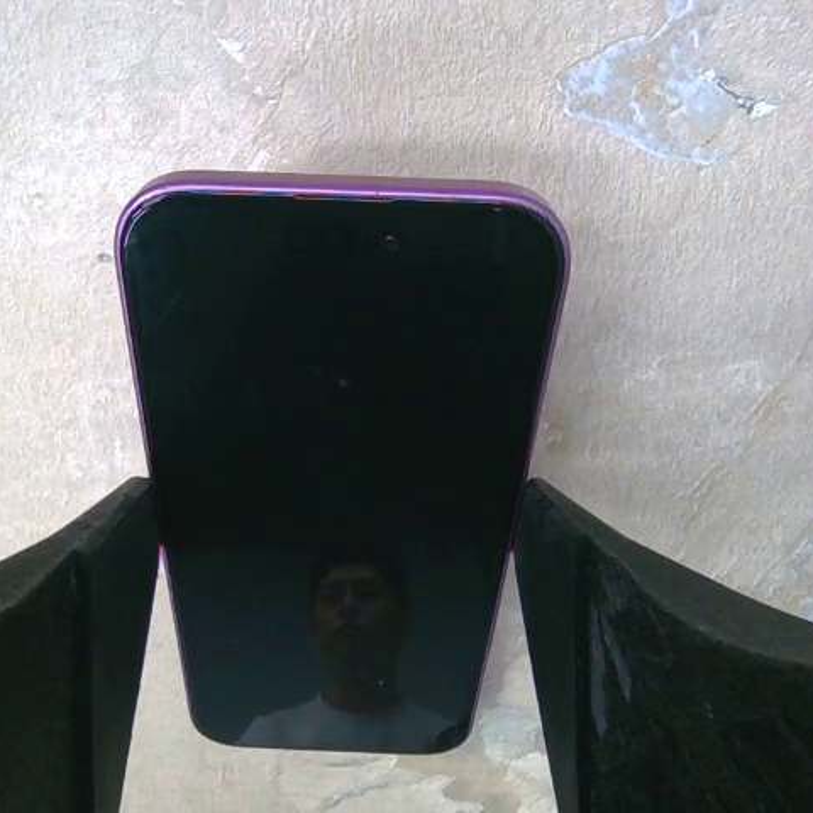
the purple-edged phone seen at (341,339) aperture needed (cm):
7.0
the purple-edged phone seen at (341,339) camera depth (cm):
12.2
